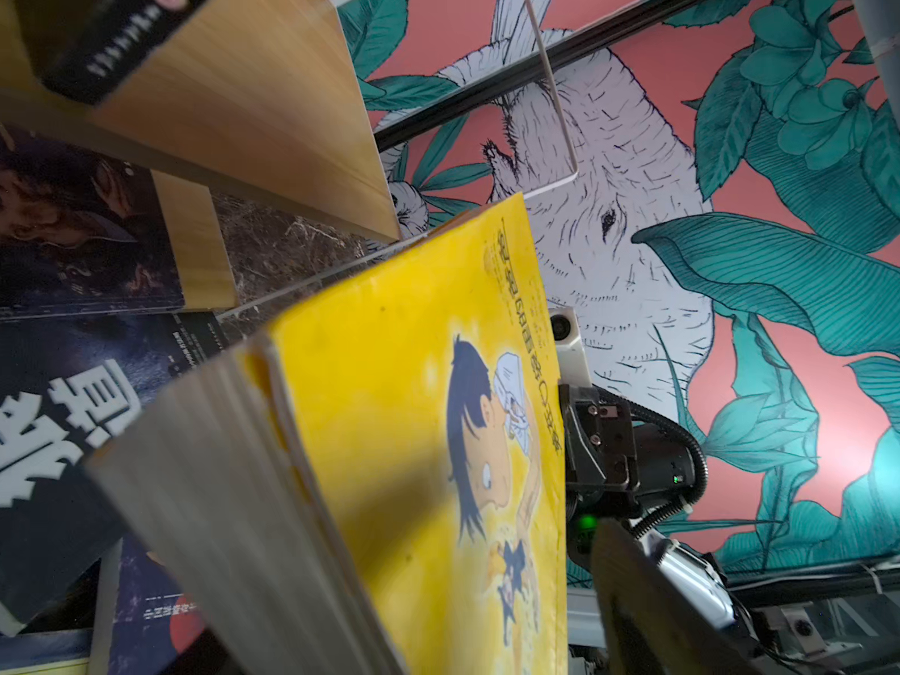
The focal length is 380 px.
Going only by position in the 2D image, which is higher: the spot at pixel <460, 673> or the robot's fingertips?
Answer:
The robot's fingertips are higher in the 2D image.
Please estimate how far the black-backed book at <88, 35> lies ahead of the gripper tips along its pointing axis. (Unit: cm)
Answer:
3.9 cm from the fingertips.
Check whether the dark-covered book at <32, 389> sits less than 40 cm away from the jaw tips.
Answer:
Yes
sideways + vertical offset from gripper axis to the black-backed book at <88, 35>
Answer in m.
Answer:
In gripper coordinates, pointing the fingers straight at the black-backed book at <88, 35> calls for a shift of 0.077 m left and 0.103 m up.
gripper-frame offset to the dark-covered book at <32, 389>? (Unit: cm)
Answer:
It's 24.5 cm left, 4.5 cm down and 12.5 cm forward.
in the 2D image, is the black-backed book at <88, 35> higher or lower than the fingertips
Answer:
In the 2D image, the black-backed book at <88, 35> appears higher than the fingertips.
